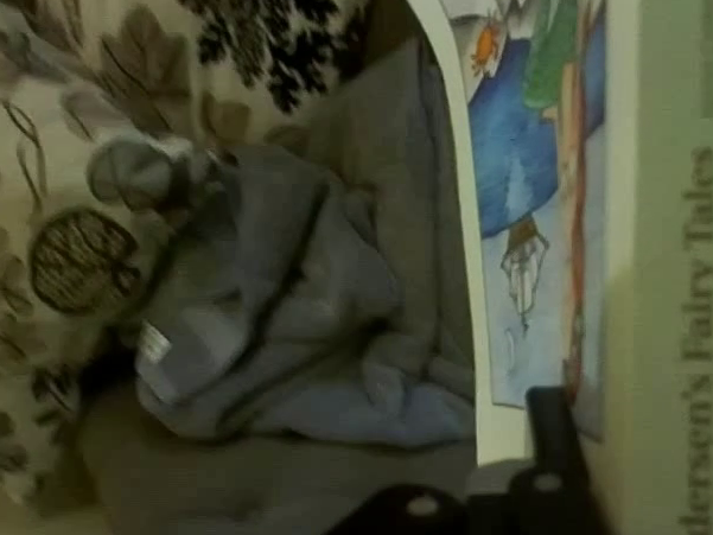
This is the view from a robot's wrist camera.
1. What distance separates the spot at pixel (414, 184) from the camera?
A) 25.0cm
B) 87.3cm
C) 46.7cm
B
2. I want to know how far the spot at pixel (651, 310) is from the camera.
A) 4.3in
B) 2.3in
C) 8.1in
A
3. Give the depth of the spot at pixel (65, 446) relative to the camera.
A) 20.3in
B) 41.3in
B
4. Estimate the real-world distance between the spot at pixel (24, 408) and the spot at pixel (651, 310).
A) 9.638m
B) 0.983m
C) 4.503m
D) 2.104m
B
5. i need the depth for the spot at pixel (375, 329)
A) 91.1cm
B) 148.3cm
A
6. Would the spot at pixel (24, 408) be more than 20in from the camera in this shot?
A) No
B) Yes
B
